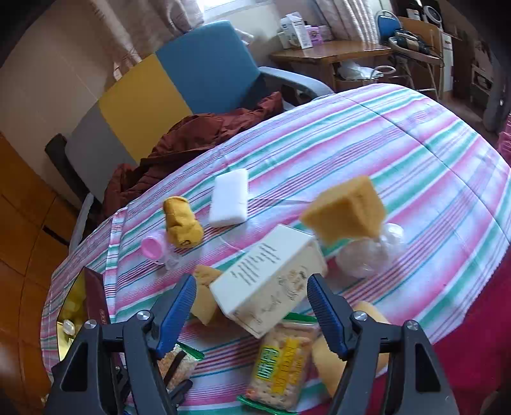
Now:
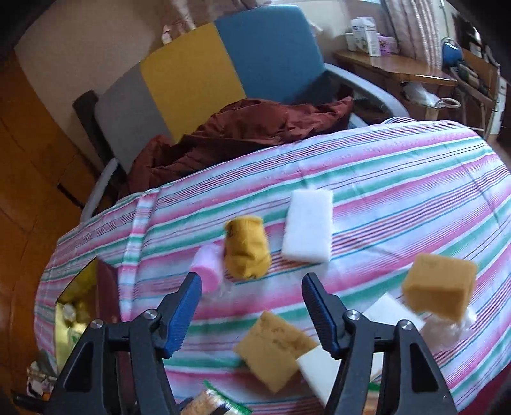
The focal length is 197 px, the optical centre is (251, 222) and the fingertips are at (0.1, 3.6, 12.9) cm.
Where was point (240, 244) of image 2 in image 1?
[171, 216]
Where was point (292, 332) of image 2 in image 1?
[215, 273]
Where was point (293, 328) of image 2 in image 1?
[216, 271]
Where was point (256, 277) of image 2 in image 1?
[192, 244]
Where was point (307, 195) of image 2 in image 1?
[226, 177]
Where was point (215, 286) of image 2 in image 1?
[160, 254]
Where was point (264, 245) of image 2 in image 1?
[190, 215]
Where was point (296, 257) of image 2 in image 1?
[219, 222]
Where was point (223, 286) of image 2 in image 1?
[170, 257]
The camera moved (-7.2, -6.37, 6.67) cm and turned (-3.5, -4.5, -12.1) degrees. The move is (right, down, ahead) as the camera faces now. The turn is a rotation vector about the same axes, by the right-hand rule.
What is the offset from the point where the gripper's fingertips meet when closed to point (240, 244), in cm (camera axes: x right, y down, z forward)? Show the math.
Same point in image 1: (171, 216)
Lens distortion: small
With the camera's turn undone = (171, 216) rotated by (3.5, 4.5, 12.1) degrees = (192, 190)
Shift in y = 190 - 244 = -54 px
Pixels from centre = 190 - 222 = -32 px
Depth = (focal length * move down - pixels from centre * move ahead) / shift = (197 * (-6.37) - (-32) * 6.67) / (-54) = (-1254.89 - (-213.44)) / (-54) = -1041.45 / (-54) = 19.3 cm
Right of the camera = (x - centre x) * depth / focal length = (240 - 251) * 19.3 / 197 = -1.1 cm
Down from the camera = (y - centre y) * depth / focal length = (244 - 222) * 19.3 / 197 = 2.2 cm
Offset = (right, down, depth) - fingertips = (-1.1, 2.2, 19.3) - (0.1, 3.6, 12.9) = (-1.2, -1.4, 6.4) cm
Would closing now pinch that exact spot? no
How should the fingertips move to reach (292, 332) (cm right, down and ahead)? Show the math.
Same point in image 1: (215, 273)
Lens distortion: too large to triangulate
Depth by eye ~ 15.9 cm
Right of the camera ~ 3.9 cm
Down from the camera ~ 10.2 cm
Offset = (right, down, depth) - fingertips = (3.9, 10.2, 15.9) - (0.1, 3.6, 12.9) = (3.8, 6.6, 3.0) cm
Would closing now pinch that exact spot? no
